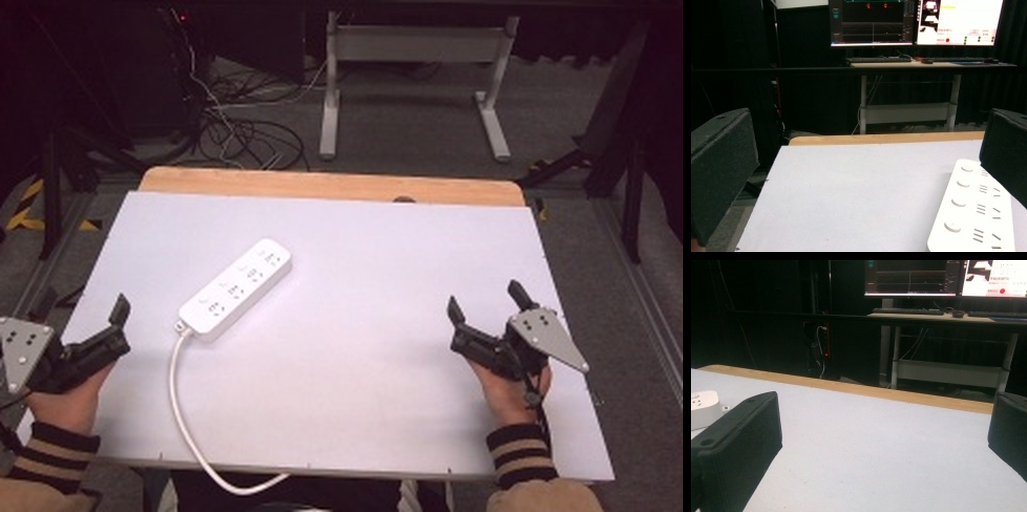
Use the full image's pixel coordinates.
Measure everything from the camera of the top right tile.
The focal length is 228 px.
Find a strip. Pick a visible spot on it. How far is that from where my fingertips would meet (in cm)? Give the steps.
Where the fingertips would meet: at (872, 139), depth ≈ 11.2 cm
Strip: at (975, 209), depth ≈ 24.1 cm
Forward = object depth - fingertip depth = 24.1 - 11.2 = 12.9 cm
Right of the fingertips ≈ 12.3 cm
Down from the fingertips ≈ 8.3 cm
Straight-line distance = √(forward² + right² + down²) = √(12.9² + 12.3² + 8.3²) = 19.7 cm
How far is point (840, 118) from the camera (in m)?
2.26
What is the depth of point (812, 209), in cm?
28.7
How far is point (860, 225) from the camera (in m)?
0.26
